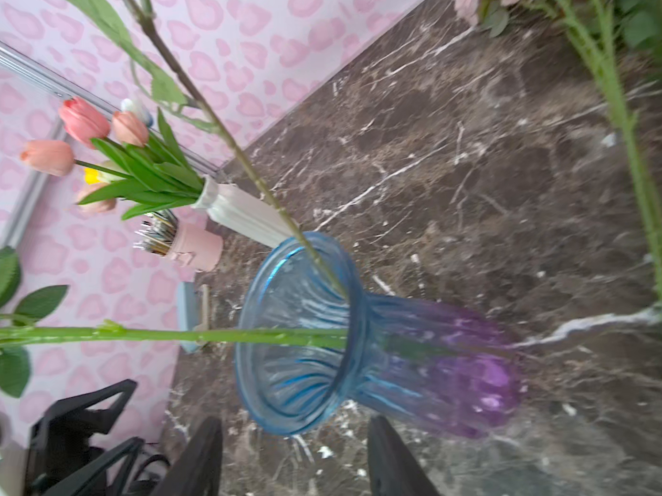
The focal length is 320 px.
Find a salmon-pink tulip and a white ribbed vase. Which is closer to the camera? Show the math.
Salmon-pink tulip: at (47, 156), depth ≈ 32.1 cm
White ribbed vase: at (235, 209), depth ≈ 48.8 cm
Comparison: 32.1 < 48.8
Closer to the camera: salmon-pink tulip
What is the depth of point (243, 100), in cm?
77.9
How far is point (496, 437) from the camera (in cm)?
26.9
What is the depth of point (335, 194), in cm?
52.3
